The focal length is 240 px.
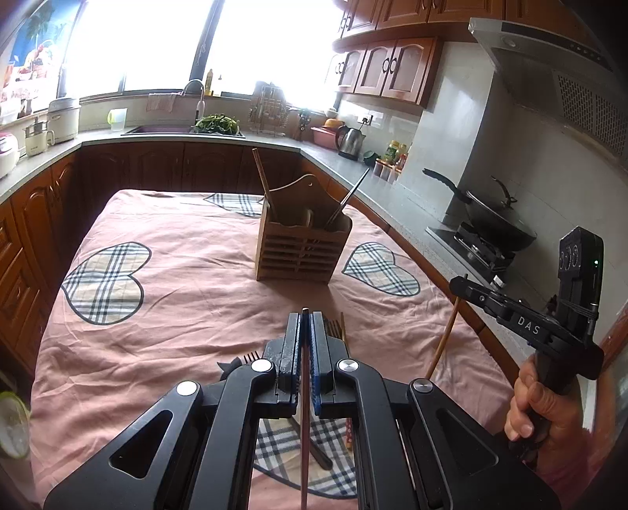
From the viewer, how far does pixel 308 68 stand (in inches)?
67.40

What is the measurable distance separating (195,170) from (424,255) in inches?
51.13

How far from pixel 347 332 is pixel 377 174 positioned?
1.167 meters

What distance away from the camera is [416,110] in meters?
1.025

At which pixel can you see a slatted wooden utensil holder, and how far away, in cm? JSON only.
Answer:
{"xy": [302, 251], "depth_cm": 41.2}

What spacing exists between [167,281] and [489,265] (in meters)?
0.882

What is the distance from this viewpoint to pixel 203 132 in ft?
4.337

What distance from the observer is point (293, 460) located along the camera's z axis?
19.4 centimetres

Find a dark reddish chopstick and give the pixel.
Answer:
(305, 431)

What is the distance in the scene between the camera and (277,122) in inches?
63.88

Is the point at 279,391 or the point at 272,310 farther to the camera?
the point at 272,310

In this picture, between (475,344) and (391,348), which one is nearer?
(391,348)

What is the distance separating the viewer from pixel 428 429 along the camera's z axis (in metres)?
0.042

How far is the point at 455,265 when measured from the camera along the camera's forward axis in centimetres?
58.0

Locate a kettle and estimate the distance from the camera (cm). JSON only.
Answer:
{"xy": [351, 141], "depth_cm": 152.5}

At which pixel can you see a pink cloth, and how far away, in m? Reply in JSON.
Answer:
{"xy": [177, 314], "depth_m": 0.315}

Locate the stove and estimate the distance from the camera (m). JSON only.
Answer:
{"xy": [481, 251], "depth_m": 0.660}

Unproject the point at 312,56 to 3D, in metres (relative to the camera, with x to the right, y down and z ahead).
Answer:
(0.091, -1.832, 1.643)

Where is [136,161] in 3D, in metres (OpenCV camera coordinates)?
(-0.977, -0.567, 1.097)

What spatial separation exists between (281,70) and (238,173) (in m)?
1.164

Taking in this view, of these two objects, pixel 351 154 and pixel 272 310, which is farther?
pixel 351 154

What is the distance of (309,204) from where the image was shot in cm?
42.8
